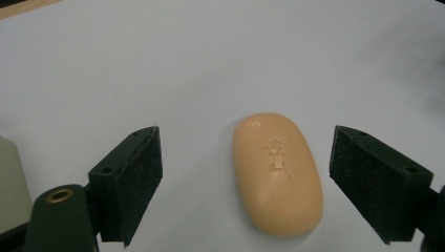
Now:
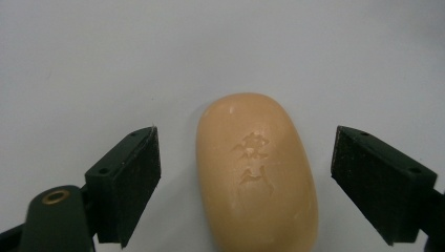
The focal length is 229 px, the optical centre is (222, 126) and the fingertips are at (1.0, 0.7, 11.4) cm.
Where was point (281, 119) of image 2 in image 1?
[295, 131]
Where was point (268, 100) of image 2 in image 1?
[284, 118]
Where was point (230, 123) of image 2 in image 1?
[259, 132]
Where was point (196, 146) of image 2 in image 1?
[233, 148]
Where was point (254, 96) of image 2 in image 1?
[274, 115]
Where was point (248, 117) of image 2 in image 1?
[271, 128]
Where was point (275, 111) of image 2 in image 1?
[290, 126]
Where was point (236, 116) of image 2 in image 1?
[263, 127]
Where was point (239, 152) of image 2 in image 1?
[266, 152]
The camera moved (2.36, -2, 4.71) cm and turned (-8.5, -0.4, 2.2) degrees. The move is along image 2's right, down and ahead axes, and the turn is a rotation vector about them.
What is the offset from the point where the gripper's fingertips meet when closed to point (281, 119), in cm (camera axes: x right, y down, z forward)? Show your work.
Same point in image 1: (295, 131)
Lens distortion: small
Corrected for the turn = (295, 131) rotated by (8.5, 0.4, -2.2) degrees = (297, 94)
Disparity in y = 94 - 119 = -25 px
Pixels from centre = 94 - 126 = -32 px
Depth = (focal length · move down - pixels from centre · move ahead) / disparity = (229 · (-2) - (-32) · 4.71) / (-25) = (-458 - (-150.72)) / (-25) = -307.28 / (-25) = 12.3 cm
Right of the camera = (x - centre x) · depth / focal length = (281 - 222) · 12.3 / 229 = 3.2 cm
Down from the camera = (y - centre y) · depth / focal length = (119 - 126) · 12.3 / 229 = -0.4 cm
Offset = (right, down, depth) - fingertips = (3.2, -0.4, 12.3) - (1.0, 0.7, 11.4) = (2.2, -1.1, 0.9) cm
Between the fingers? maybe
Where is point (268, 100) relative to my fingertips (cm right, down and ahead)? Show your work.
Same point in image 1: (284, 118)
Lens distortion: small
Corrected for the turn = (284, 118) rotated by (8.5, 0.4, -2.2) degrees = (286, 81)
Disparity in y = 81 - 100 = -19 px
Pixels from centre = 81 - 126 = -45 px
Depth = (focal length · move down - pixels from centre · move ahead) / disparity = (229 · (-2) - (-45) · 4.71) / (-19) = (-458 - (-211.95)) / (-19) = -246.05 / (-19) = 13.0 cm
Right of the camera = (x - centre x) · depth / focal length = (268 - 222) · 13.0 / 229 = 2.6 cm
Down from the camera = (y - centre y) · depth / focal length = (100 - 126) · 13.0 / 229 = -1.5 cm
Offset = (right, down, depth) - fingertips = (2.6, -1.5, 13.0) - (1.0, 0.7, 11.4) = (1.6, -2.2, 1.6) cm
Between the fingers? no
